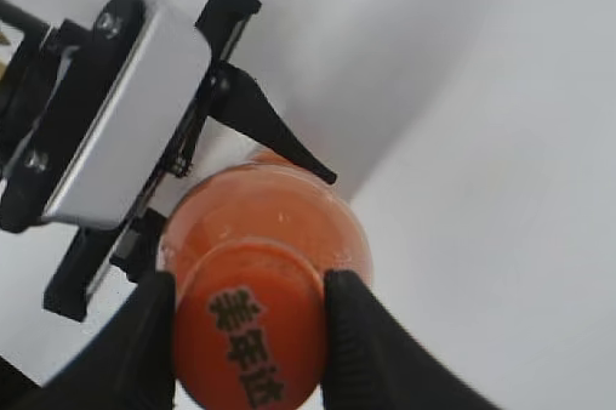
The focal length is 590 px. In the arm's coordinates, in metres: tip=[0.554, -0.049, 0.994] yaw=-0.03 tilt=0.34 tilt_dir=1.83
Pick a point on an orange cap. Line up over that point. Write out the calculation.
Orange cap: pixel (250, 331)
Going straight down, the gripper lands at: (251, 318)
Offset right in the image ~ 0.001 m
Offset up in the image ~ 0.003 m
Image right, in the arm's axes = (cos(yaw), sin(yaw)) = (cos(-0.03), sin(-0.03)) = (1.000, -0.030)
Image up, in the arm's axes = (-sin(yaw), cos(yaw)) = (0.030, 1.000)
Move = offset right * image right + offset up * image up = 0.001 * (1.000, -0.030) + 0.003 * (0.030, 1.000) = (0.001, 0.003) m
Goal = tip + move = (0.554, -0.049) + (0.001, 0.003) = (0.555, -0.046) m
Length of the move = sqrt(0.001**2 + 0.003**2) = 0.003 m
Lined up to begin with (within 0.02 m)? 0.003 < 0.02, so yes
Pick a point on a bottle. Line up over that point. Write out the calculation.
Bottle: pixel (250, 243)
Going straight down, the gripper lands at: (251, 318)
Offset right in the image ~ 0.000 m
Offset up in the image ~ 0.016 m
Image right, in the arm's axes = (cos(yaw), sin(yaw)) = (cos(-0.03), sin(-0.03)) = (1.000, -0.030)
Image up, in the arm's axes = (-sin(yaw), cos(yaw)) = (0.030, 1.000)
Move = offset right * image right + offset up * image up = 0.000 * (1.000, -0.030) + 0.016 * (0.030, 1.000) = (0.000, 0.016) m
Goal = tip + move = (0.554, -0.049) + (0.000, 0.016) = (0.554, -0.033) m
Length of the move = sqrt(0.000**2 + 0.016**2) = 0.016 m
Lined up to begin with (within 0.02 m)? 0.016 < 0.02, so yes
